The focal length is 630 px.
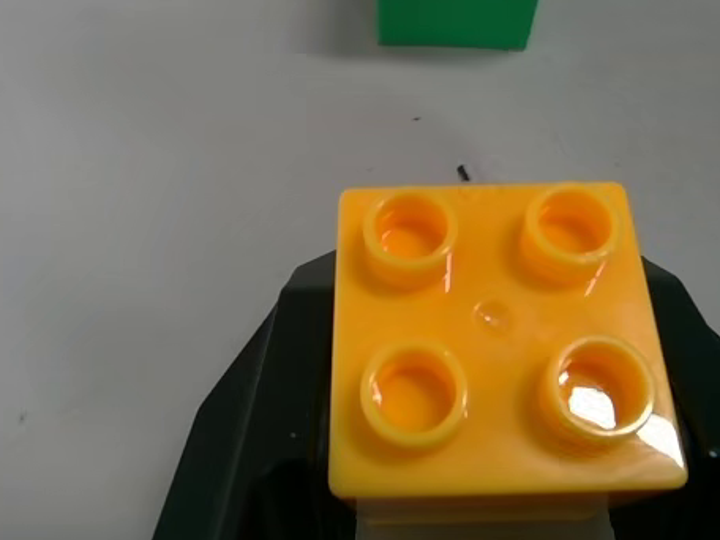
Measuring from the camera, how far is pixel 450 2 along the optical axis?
115 millimetres

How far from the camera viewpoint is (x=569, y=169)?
0.358 feet

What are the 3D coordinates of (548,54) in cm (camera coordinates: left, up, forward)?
(-3.8, 4.4, 12.2)

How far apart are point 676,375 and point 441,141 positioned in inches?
2.45

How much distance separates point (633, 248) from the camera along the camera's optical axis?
0.069 m

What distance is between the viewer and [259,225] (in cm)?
10.6

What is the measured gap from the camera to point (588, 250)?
7.0 cm

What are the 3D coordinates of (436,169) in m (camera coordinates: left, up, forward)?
(-0.014, 0.018, 0.111)

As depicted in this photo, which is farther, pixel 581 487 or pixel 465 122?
pixel 465 122

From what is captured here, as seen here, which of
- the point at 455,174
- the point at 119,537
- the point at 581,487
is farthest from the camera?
the point at 455,174

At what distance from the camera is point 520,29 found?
0.119 metres

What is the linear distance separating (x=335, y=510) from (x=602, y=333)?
0.033 metres

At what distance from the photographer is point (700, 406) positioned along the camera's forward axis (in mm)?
63

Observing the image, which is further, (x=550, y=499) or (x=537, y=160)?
(x=537, y=160)

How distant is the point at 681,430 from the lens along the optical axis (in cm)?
6.2

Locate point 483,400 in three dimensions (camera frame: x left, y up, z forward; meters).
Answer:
(-0.012, -0.013, 0.062)

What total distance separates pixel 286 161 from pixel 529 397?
0.221 ft

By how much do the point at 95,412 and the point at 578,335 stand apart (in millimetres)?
68

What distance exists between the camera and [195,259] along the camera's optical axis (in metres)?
0.103

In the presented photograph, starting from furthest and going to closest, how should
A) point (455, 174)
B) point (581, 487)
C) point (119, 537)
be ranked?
point (455, 174) → point (119, 537) → point (581, 487)

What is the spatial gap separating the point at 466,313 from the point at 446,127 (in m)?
0.058

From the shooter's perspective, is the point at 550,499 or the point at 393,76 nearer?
the point at 550,499

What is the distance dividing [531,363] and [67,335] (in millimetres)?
72
